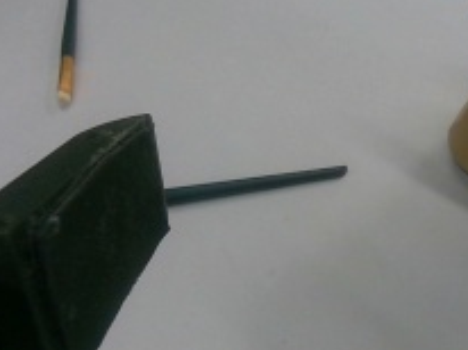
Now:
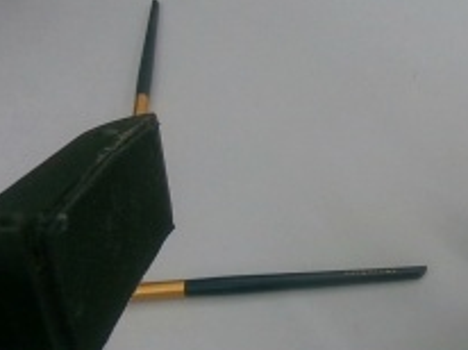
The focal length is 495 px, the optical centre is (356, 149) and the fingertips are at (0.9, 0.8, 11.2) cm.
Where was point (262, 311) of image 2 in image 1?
[201, 215]
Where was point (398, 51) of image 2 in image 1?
[311, 11]
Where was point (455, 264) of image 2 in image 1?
[371, 162]
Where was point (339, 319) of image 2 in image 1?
[272, 214]
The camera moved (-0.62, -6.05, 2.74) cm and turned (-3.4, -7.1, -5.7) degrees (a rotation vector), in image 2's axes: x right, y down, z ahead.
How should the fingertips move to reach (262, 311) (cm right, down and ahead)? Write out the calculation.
Match in image 1: (201, 215)
Lens distortion: small
With the camera's turn undone = (201, 215) rotated by (3.4, 7.1, 5.7) degrees = (263, 172)
Shift in y = 172 − 311 = -139 px
Pixels from centre = 172 − 149 = 23 px
Depth = (focal length × move down − pixels from centre × move ahead) / shift = (495 × (-6.05) − 23 × 2.74) / (-139) = (-2994.75 − 63.02) / (-139) = -3057.77 / (-139) = 22.0 cm
Right of the camera = (x − centre x) × depth / focal length = (262 − 356) × 22.0 / 495 = -4.2 cm
Down from the camera = (y − centre y) × depth / focal length = (311 − 149) × 22.0 / 495 = 7.2 cm
Offset = (right, down, depth) − fingertips = (-4.2, 7.2, 22.0) − (0.9, 0.8, 11.2) = (-5.1, 6.4, 10.8) cm
Between the fingers? no
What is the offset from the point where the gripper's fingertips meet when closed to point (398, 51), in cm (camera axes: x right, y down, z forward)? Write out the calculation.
Match in image 1: (311, 11)
Lens distortion: small
With the camera's turn undone = (311, 11) rotated by (3.4, 7.1, 5.7) degrees = (388, -22)
Shift in y = -22 − 51 = -73 px
Pixels from centre = -22 − 149 = -171 px
Depth = (focal length × move down − pixels from centre × move ahead) / shift = (495 × (-6.05) − (-171) × 2.74) / (-73) = (-2994.75 − (-468.54)) / (-73) = -2526.21 / (-73) = 34.6 cm
Right of the camera = (x − centre x) × depth / focal length = (398 − 356) × 34.6 / 495 = 2.9 cm
Down from the camera = (y − centre y) × depth / focal length = (51 − 149) × 34.6 / 495 = -6.9 cm
Offset = (right, down, depth) − fingertips = (2.9, -6.9, 34.6) − (0.9, 0.8, 11.2) = (2.0, -7.7, 23.4) cm
Between the fingers? no
